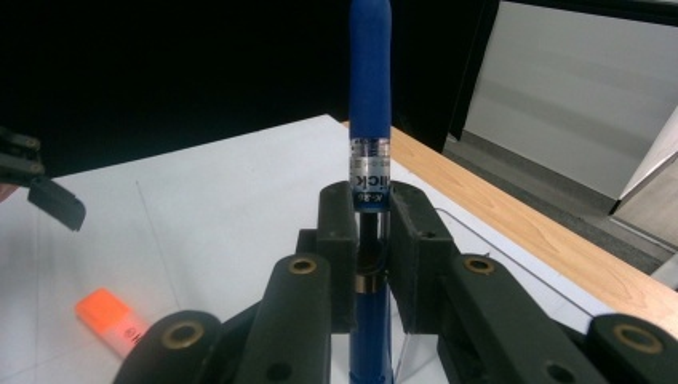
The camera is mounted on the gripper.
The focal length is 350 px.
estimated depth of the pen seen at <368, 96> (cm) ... 9.5
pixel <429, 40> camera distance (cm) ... 117.0
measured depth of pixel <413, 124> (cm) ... 136.7
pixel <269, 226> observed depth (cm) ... 35.4
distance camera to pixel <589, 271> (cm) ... 34.6
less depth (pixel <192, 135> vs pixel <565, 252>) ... pixel <565, 252>
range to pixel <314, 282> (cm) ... 6.5
